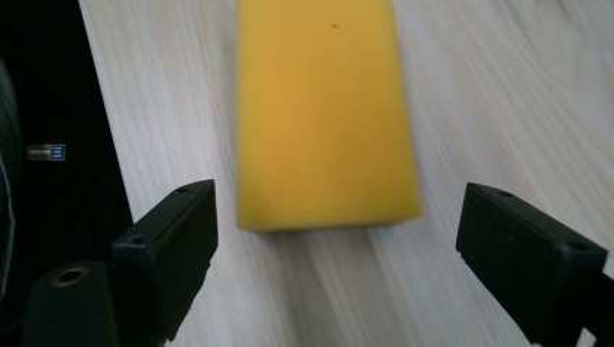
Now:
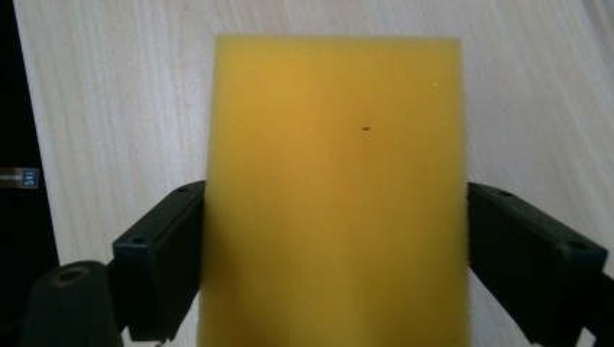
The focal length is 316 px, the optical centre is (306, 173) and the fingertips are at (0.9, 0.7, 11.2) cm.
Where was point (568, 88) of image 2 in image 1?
[471, 21]
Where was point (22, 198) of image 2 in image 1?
[51, 169]
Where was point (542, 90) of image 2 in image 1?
[454, 23]
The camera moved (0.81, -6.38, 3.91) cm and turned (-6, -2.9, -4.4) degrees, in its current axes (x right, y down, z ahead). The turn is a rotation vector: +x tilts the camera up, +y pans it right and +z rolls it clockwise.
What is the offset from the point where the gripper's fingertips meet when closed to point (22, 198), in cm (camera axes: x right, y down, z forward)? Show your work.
Match in image 1: (51, 169)
Lens distortion: small
Without the rotation = (51, 169) rotated by (6, 2.9, 4.4) degrees = (76, 118)
Parallax in y = 118 − 198 = -80 px
Pixels from centre = 118 − 173 = -55 px
Depth = (focal length × move down − pixels from centre × move ahead) / parallax = (316 × (-6.38) − (-55) × 3.91) / (-80) = (-2016.08 − (-215.05)) / (-80) = -1801.03 / (-80) = 22.5 cm
Right of the camera ≈ -20.4 cm
Down from the camera ≈ 1.9 cm
Offset = (right, down, depth) − fingertips = (-20.4, 1.9, 22.5) − (0.9, 0.7, 11.2) = (-21.3, 1.2, 11.3) cm
Between the fingers? no
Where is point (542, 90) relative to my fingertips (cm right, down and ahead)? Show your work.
Match in image 1: (454, 23)
Lens distortion: small
Without the rotation = (454, 23) rotated by (6, 2.9, 4.4) degrees = (497, -11)
Parallax in y = -11 − 90 = -101 px
Pixels from centre = -11 − 173 = -184 px
Depth = (focal length × move down − pixels from centre × move ahead) / parallax = (316 × (-6.38) − (-184) × 3.91) / (-101) = (-2016.08 − (-719.44)) / (-101) = -1296.64 / (-101) = 12.8 cm
Right of the camera = (x − centre x) × depth / focal length = (542 − 306) × 12.8 / 316 = 9.6 cm
Down from the camera = (y − centre y) × depth / focal length = (90 − 173) × 12.8 / 316 = -3.4 cm
Offset = (right, down, depth) − fingertips = (9.6, -3.4, 12.8) − (0.9, 0.7, 11.2) = (8.7, -4.1, 1.6) cm
Between the fingers? no
